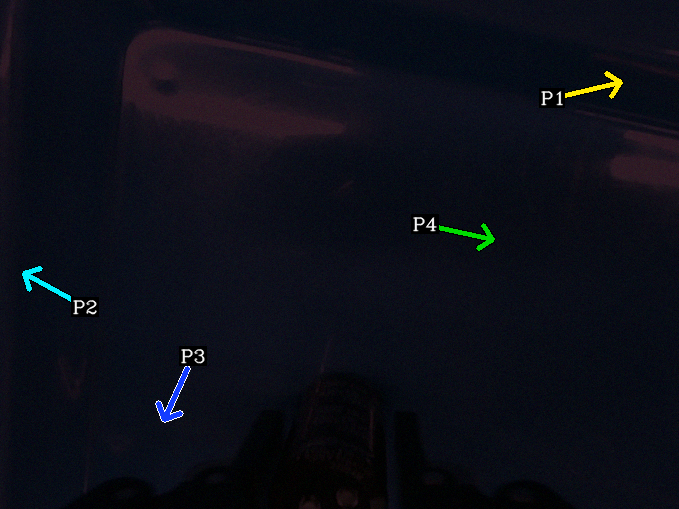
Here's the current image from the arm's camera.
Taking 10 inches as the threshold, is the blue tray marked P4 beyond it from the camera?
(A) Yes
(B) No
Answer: B
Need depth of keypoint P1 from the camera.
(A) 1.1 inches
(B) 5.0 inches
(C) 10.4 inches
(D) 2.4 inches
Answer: B
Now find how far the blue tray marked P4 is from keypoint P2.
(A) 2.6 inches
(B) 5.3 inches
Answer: B
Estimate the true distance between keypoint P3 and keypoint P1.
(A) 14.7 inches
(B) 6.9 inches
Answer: B
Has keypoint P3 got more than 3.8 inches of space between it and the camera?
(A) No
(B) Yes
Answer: B
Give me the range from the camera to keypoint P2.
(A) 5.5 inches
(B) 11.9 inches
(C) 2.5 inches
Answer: A
